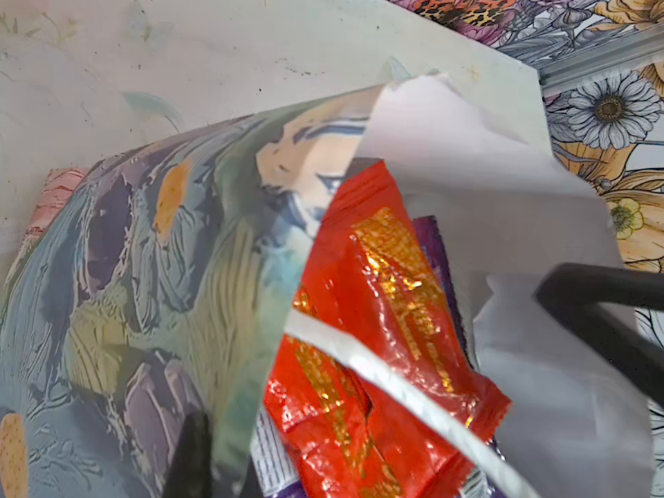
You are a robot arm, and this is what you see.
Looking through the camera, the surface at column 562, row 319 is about 0.183 m away.
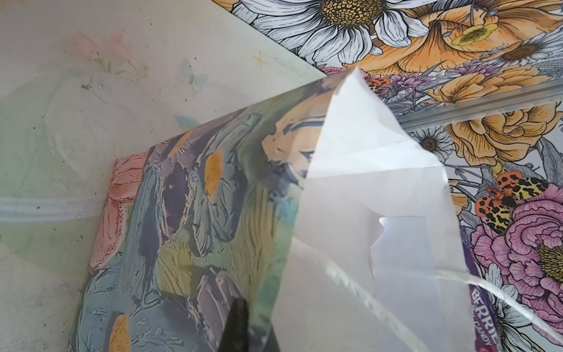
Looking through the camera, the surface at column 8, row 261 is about 0.207 m away.
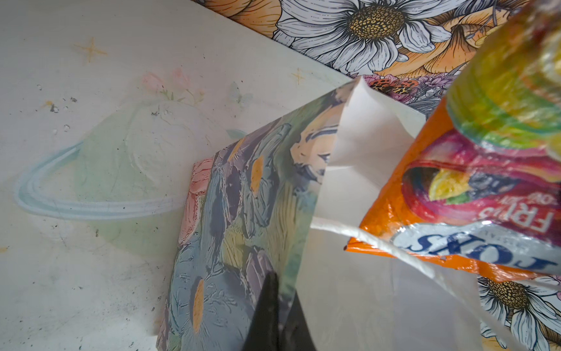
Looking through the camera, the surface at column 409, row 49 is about 0.461 m away.
